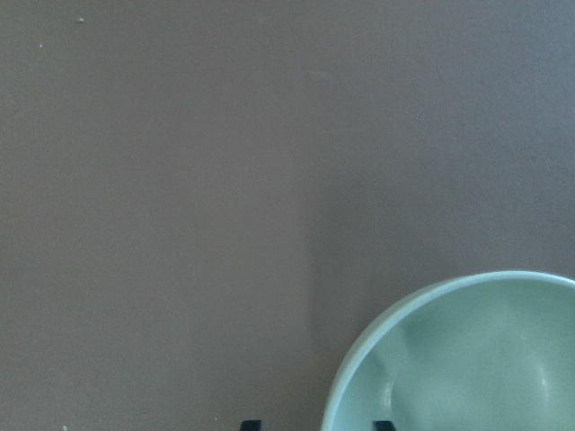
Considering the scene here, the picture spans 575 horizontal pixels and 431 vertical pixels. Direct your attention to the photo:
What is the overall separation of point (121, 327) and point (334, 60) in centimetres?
16.0

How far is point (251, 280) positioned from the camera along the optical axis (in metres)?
0.196

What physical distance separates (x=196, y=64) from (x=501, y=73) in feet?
0.477

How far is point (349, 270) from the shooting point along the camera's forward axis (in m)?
0.197

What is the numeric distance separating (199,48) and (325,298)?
132 mm

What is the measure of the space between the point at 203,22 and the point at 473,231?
16.1cm

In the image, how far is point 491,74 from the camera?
0.200 metres

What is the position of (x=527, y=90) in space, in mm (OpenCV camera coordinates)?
(115, -61, 200)

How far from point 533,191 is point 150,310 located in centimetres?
19.0

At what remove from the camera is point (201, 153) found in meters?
0.195

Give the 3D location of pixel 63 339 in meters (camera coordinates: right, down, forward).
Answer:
(-0.104, 0.056, 0.193)

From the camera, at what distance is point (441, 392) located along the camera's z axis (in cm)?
19.6

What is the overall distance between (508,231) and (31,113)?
0.230 m

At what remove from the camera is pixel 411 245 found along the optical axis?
19.8 cm

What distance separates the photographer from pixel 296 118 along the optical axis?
197mm

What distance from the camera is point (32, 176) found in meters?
0.193

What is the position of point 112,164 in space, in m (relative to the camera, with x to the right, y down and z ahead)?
(-0.081, -0.025, 0.194)

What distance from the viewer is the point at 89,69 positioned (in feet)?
0.637
